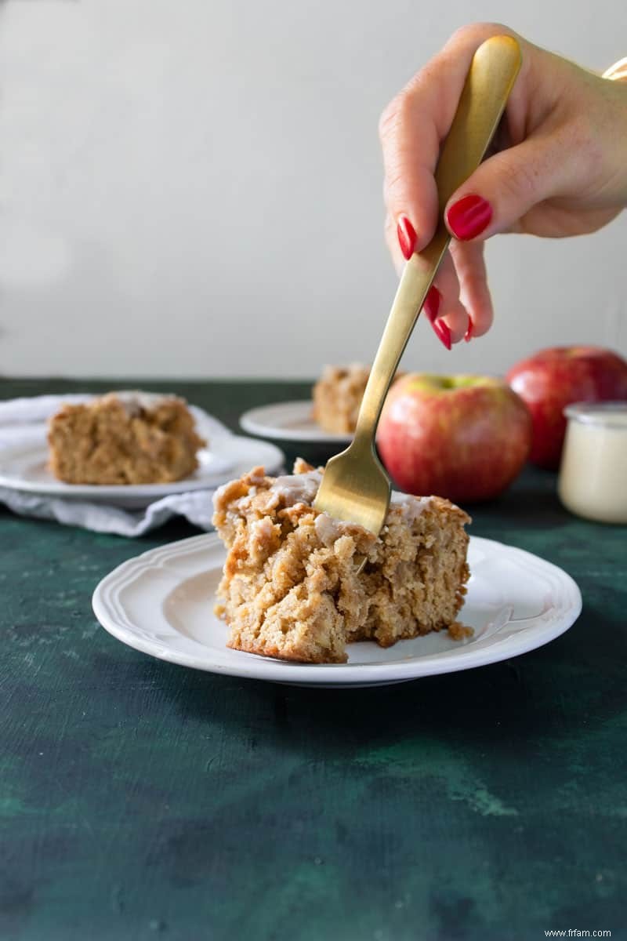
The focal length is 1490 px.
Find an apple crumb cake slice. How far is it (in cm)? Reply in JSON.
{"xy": [322, 575], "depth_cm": 49.8}
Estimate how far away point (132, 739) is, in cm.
45.8
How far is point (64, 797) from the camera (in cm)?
42.6
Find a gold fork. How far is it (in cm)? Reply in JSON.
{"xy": [457, 164], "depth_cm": 54.8}
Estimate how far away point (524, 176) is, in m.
0.54
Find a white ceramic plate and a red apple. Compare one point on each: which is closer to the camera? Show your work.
White ceramic plate: at (198, 638), depth ≈ 51.5 cm
Red apple: at (454, 436), depth ≈ 75.1 cm
Compare the depths: 51.5 < 75.1
Closer: white ceramic plate
